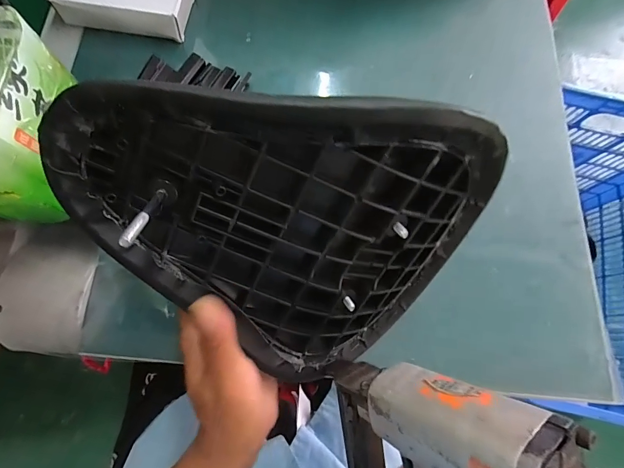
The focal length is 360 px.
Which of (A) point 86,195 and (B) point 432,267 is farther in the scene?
(B) point 432,267

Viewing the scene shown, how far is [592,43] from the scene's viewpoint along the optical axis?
1599 millimetres

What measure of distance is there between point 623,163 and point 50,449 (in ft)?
5.867

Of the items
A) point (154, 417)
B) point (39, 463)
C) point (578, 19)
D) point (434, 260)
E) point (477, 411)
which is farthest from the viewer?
point (578, 19)

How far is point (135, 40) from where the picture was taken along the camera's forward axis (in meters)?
0.362

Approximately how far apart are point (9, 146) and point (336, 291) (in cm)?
20.1

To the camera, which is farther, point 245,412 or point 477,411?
point 245,412

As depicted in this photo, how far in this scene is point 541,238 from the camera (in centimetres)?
33.8

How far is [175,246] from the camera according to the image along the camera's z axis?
204 millimetres

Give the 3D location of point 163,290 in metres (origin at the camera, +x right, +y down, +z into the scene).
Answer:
(-0.087, 0.033, 0.198)

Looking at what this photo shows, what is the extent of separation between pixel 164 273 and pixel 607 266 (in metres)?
1.327

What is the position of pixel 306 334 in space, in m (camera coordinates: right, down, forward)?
(-0.005, 0.067, 0.237)

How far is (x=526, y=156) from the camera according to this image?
1.137ft

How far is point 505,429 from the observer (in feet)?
0.516

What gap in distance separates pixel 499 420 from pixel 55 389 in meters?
1.140

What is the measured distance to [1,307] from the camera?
258 mm

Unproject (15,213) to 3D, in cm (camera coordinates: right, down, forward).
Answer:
(-21.0, -1.4, 23.2)

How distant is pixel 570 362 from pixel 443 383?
177 mm

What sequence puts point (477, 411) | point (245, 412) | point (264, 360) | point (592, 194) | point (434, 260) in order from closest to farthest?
point (477, 411) → point (245, 412) → point (264, 360) → point (434, 260) → point (592, 194)

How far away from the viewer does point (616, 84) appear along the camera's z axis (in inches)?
59.96

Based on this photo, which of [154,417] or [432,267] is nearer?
[432,267]

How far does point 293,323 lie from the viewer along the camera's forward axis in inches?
9.05

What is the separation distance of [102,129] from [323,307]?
15.6 cm
